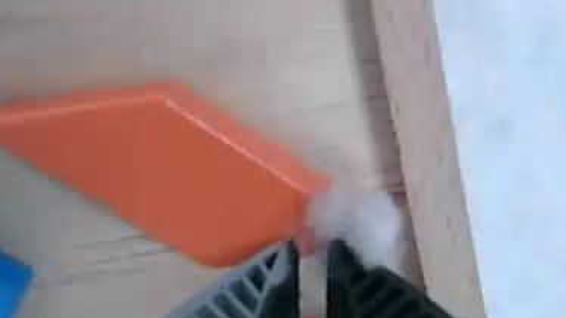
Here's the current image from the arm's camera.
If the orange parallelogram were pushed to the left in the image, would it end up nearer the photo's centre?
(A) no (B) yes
(A)

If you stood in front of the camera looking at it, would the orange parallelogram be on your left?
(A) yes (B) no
(B)

